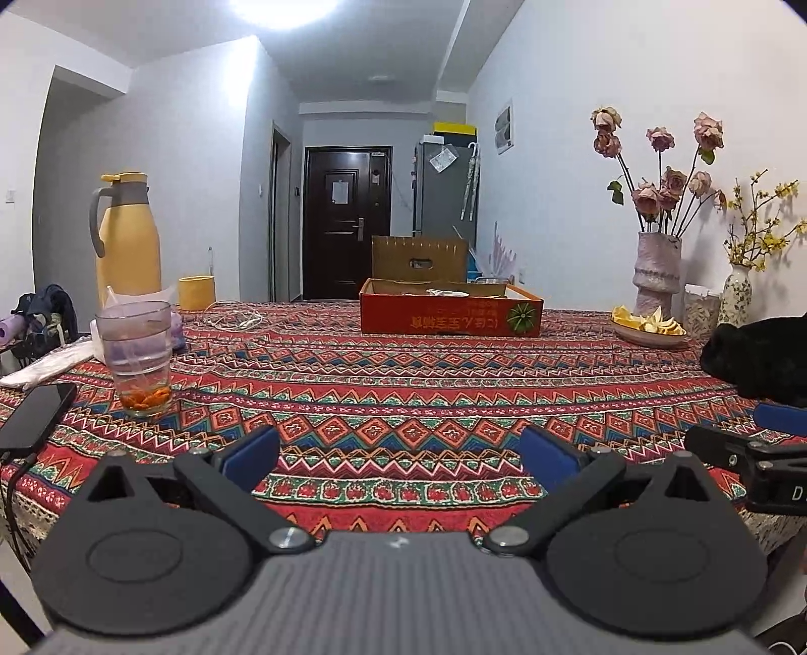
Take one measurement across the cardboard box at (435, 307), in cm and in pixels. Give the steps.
Physical size ≈ 32.4 cm
Endpoints: (360, 305), (541, 311)
Size in pixels = sqrt((541 - 360)^2 + (311 - 305)^2) = 181 px
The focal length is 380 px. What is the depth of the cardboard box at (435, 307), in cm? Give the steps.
Distance = focal length * physical size / size in pixels = 380 * 32.4 / 181 = 68.0 cm
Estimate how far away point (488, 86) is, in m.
2.606
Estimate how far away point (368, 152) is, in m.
4.648
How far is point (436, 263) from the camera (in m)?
1.509
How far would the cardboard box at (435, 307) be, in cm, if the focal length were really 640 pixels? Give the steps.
Distance = focal length * physical size / size in pixels = 640 * 32.4 / 181 = 114.6 cm
